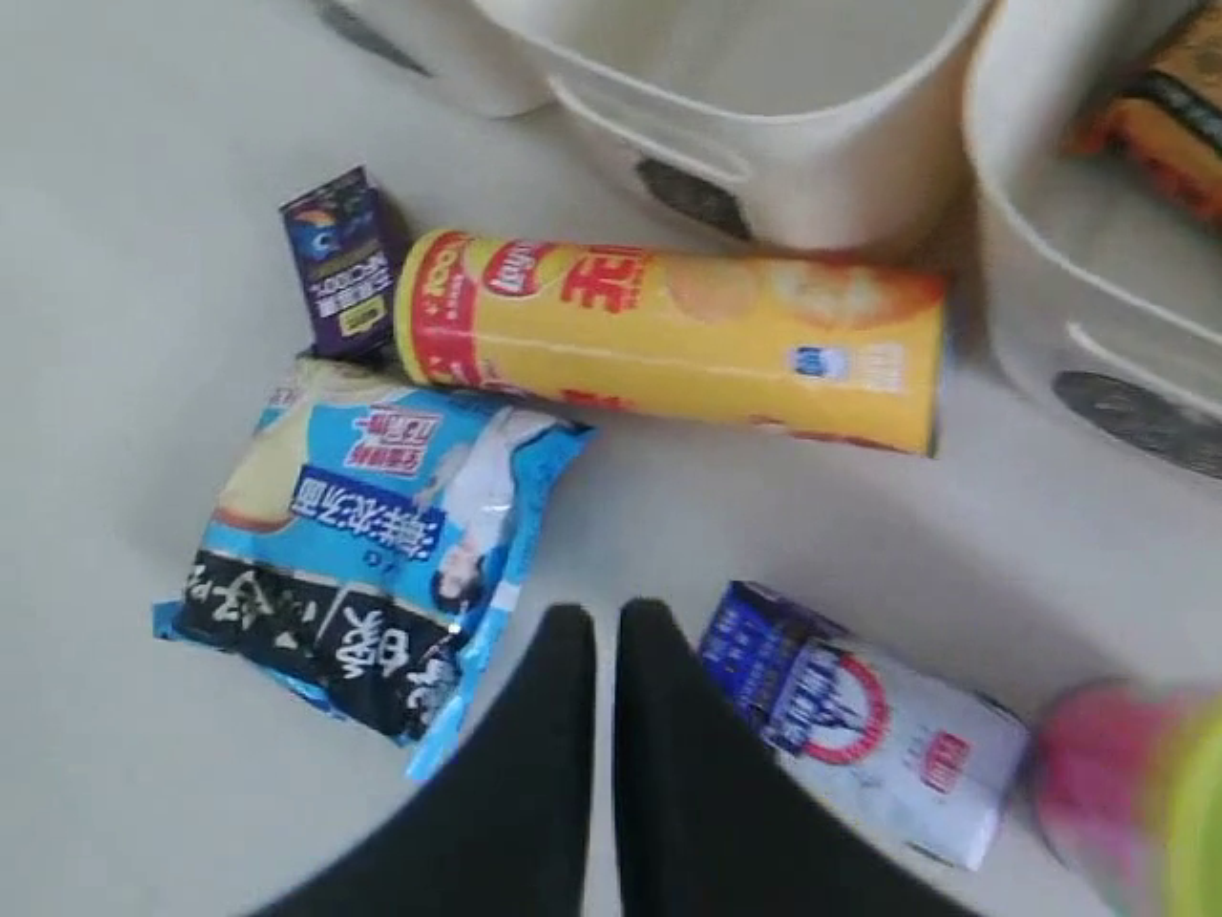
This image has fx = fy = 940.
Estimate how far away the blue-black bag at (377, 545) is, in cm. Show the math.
Physical span ≈ 13.5 cm
Edge pixels: (296, 694), (461, 394)
Apparent span = √((461 − 296)² + (694 − 394)²) = 342 px
Distance from the camera = focal length × physical span ÷ apparent span = 940 × 13.5 ÷ 342 = 37.1 cm
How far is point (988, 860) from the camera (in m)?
0.32
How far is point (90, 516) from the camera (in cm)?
48.3
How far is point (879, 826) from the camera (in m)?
0.33
